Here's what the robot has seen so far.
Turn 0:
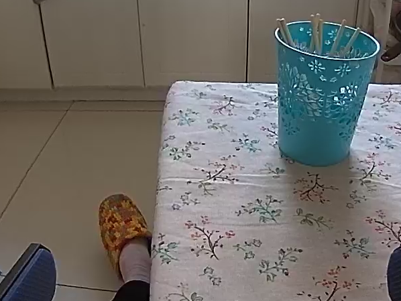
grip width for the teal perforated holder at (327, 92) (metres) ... 0.113
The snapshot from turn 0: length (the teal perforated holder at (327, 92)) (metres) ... 0.197
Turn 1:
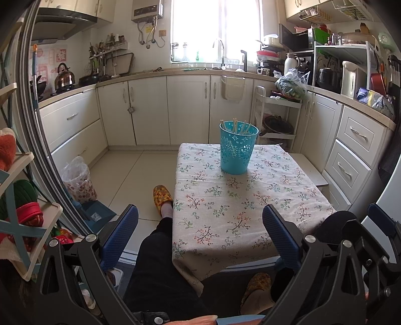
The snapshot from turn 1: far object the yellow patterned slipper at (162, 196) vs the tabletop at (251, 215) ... yellow patterned slipper
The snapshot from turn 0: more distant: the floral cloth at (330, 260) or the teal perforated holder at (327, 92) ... teal perforated holder
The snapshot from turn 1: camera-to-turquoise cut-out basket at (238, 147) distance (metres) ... 0.468
